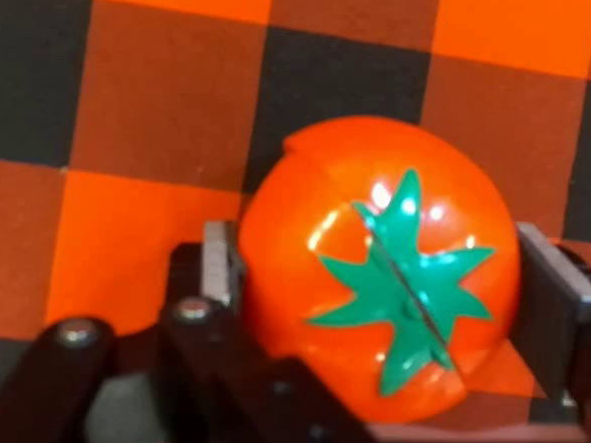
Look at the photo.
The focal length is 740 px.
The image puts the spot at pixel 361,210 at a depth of 5.8 inches.
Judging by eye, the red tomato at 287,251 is 5.7 inches from the camera.
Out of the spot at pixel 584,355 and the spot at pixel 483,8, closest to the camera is the spot at pixel 584,355.
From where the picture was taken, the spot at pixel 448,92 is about 7.4 inches away.
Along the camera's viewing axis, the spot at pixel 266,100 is 7.0 inches out.
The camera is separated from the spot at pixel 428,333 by 5.9 inches.
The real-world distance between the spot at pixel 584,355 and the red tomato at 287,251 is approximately 2.2 inches.
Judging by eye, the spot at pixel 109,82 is 6.7 inches from the camera.
